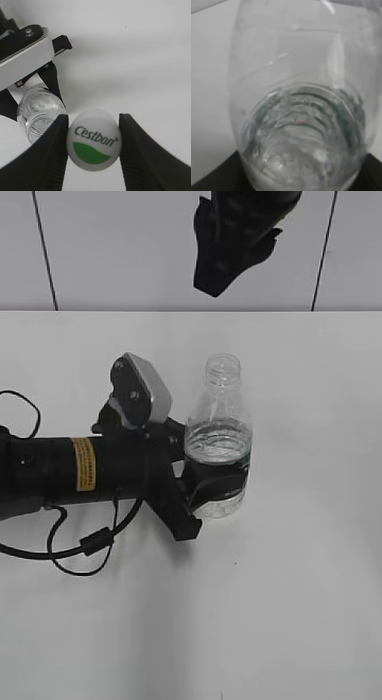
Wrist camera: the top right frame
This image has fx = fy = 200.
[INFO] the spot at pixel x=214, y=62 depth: 27 centimeters.
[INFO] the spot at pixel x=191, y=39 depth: 33 centimeters.
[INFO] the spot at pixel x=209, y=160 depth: 16 centimeters.
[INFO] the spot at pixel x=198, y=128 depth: 19 centimeters.
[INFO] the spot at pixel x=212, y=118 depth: 19 centimeters.
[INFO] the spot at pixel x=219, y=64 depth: 27 centimeters.
